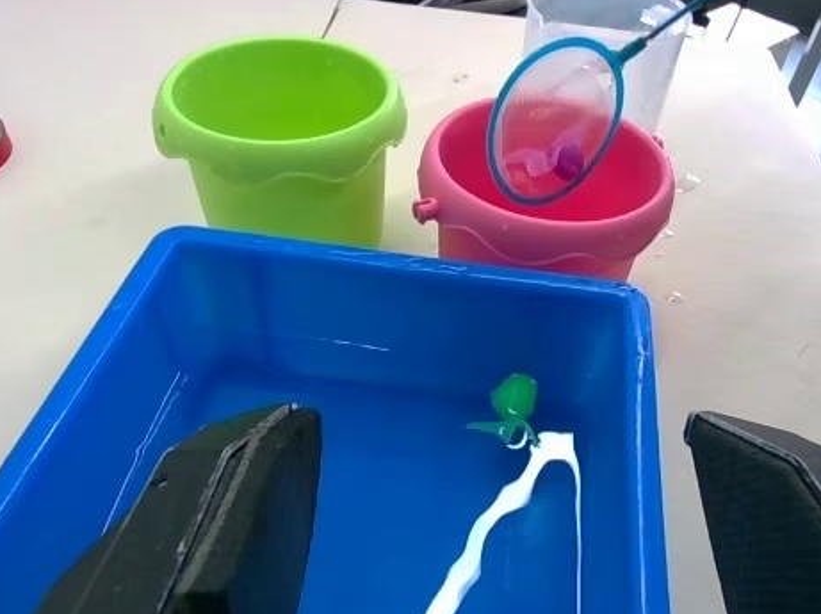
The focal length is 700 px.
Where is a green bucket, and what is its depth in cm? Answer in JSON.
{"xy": [285, 125], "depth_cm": 36.4}
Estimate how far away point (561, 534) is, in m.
0.258
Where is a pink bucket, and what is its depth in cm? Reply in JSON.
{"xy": [593, 232], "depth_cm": 26.6}
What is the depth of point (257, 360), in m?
0.296
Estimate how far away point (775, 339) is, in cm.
37.5
